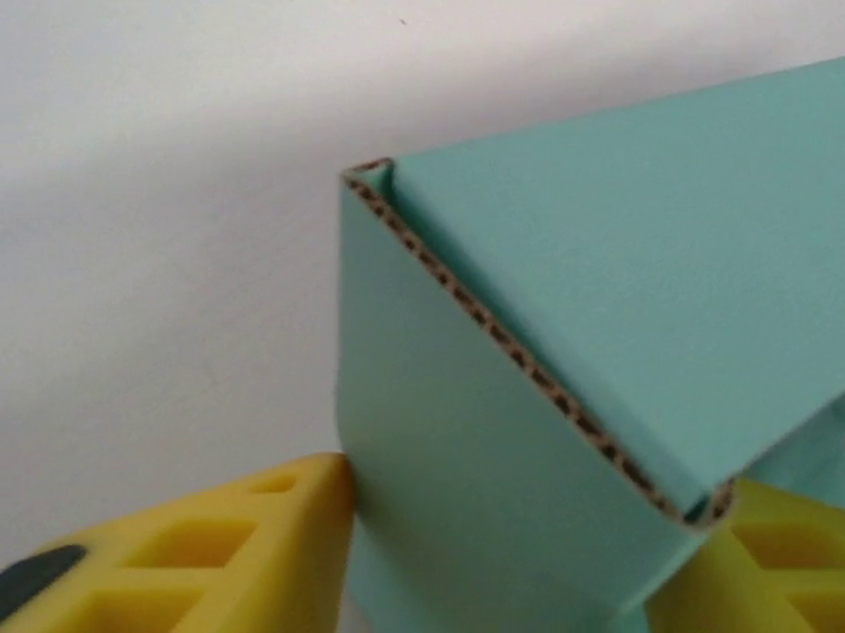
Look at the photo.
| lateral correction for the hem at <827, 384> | Can't see any hem. |
